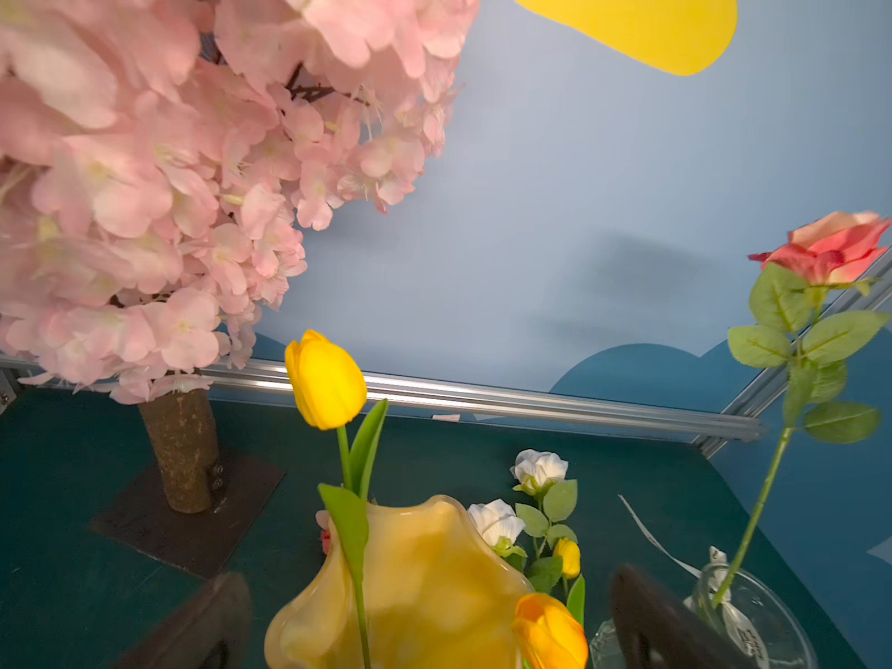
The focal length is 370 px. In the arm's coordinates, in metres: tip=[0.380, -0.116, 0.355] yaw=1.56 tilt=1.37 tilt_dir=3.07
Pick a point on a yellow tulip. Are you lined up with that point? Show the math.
Yellow tulip: pixel (328, 382)
Where the gripper would land, going straight down: below the image
Offset right in the image: about -0.040 m
Offset up in the image: about 0.079 m
Image right, in the arm's axes = (cos(yaw), sin(yaw)) = (cos(1.56), sin(1.56)) = (0.011, 1.000)
Image up, in the arm's axes = (-sin(yaw), cos(yaw)) = (-1.000, 0.011)
Move = offset right * image right + offset up * image up = -0.040 * (0.011, 1.000) + 0.079 * (-1.000, 0.011) = (-0.079, -0.039) m
Target = tip + move = (0.380, -0.116) + (-0.079, -0.039) = (0.301, -0.155) m
Length of the move = sqrt((-0.079)^2 + (-0.039)^2) = 0.088 m
Lined up (within 0.02 m)? 0.088 >= 0.02, so no
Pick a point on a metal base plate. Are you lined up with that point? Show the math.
Metal base plate: pixel (194, 542)
Where the gripper would land, going straight down: below the image
Offset right in the image: about -0.157 m
Offset up in the image: about 0.147 m
Image right, in the arm's axes = (cos(yaw), sin(yaw)) = (cos(1.56), sin(1.56)) = (0.011, 1.000)
Image up, in the arm's axes = (-sin(yaw), cos(yaw)) = (-1.000, 0.011)
Move = offset right * image right + offset up * image up = -0.157 * (0.011, 1.000) + 0.147 * (-1.000, 0.011) = (-0.149, -0.155) m
Target = tip + move = (0.380, -0.116) + (-0.149, -0.155) = (0.231, -0.271) m
Length of the move = sqrt((-0.149)^2 + (-0.155)^2) = 0.215 m
Lined up (within 0.02 m)? 0.215 >= 0.02, so no
